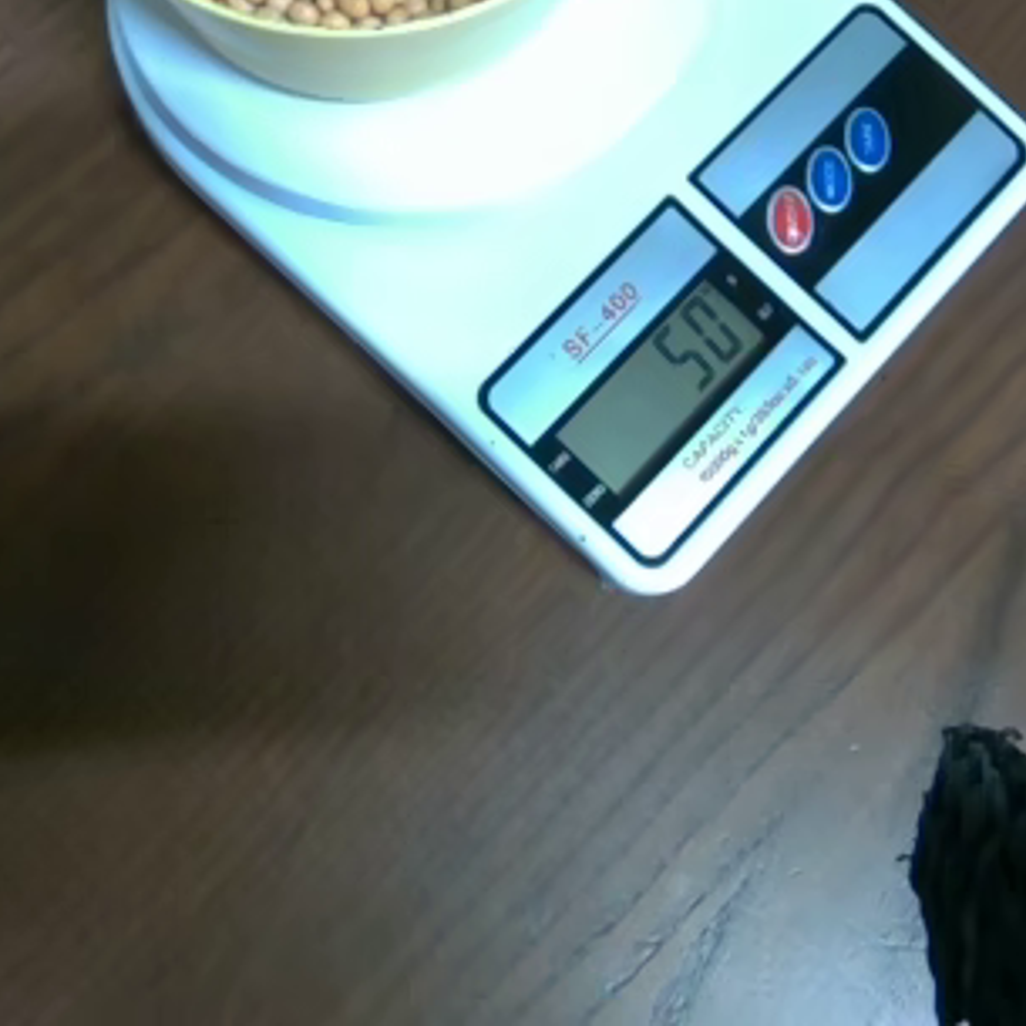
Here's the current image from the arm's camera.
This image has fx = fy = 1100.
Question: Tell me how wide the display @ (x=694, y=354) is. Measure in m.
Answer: Roughly 0.019 m

